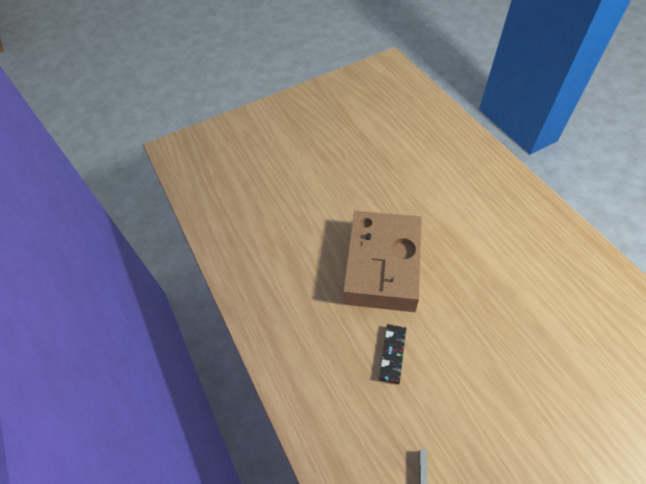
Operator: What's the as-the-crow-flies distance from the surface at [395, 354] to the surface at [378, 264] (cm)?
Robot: 17.4
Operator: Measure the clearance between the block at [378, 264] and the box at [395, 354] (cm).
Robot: 3.7
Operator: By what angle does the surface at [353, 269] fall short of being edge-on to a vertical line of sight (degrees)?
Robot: 90
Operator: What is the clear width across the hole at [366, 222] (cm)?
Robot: 2.5
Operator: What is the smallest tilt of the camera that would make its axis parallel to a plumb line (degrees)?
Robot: 33
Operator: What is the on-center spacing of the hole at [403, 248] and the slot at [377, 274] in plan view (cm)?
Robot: 8.0
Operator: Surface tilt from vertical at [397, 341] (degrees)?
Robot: 90
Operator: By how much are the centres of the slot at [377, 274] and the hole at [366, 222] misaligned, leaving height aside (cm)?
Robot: 12.4
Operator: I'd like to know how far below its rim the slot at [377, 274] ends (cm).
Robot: 0.6
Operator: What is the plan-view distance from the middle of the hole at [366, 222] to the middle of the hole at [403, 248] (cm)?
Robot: 9.6
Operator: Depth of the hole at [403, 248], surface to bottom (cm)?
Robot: 1.6
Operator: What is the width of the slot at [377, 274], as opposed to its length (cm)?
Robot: 2.7
